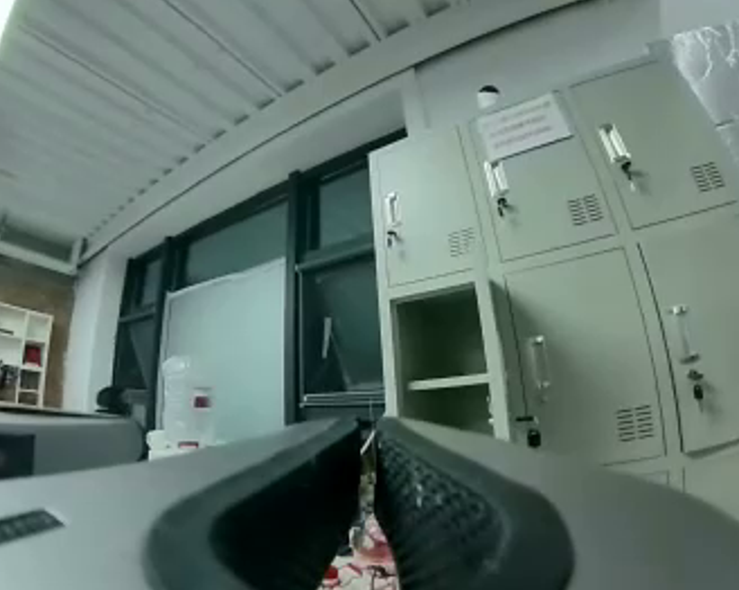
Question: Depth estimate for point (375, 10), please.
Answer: ~140.6 centimeters

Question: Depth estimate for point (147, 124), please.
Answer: ~199.2 centimeters

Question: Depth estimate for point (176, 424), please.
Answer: ~157.0 centimeters

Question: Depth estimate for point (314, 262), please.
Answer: ~195.9 centimeters

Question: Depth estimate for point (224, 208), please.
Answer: ~265.8 centimeters

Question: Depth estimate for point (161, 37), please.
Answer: ~136.7 centimeters

